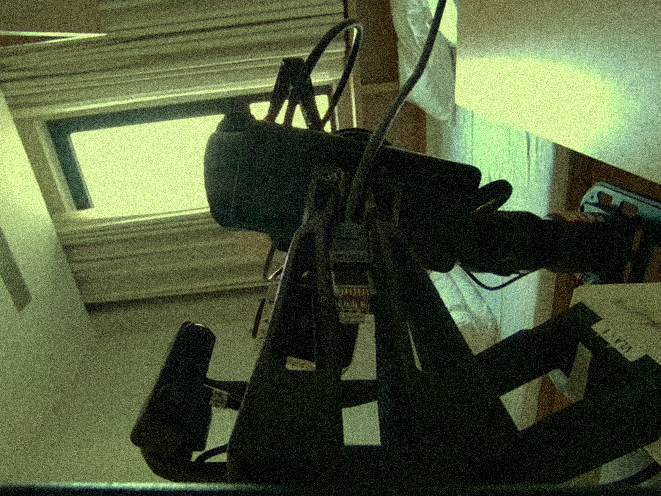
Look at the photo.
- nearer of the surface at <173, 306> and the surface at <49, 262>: the surface at <49, 262>
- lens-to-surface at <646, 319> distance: 30 cm
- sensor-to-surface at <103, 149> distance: 230 cm
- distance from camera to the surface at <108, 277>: 253 cm
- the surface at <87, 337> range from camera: 252 cm
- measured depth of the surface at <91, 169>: 234 cm
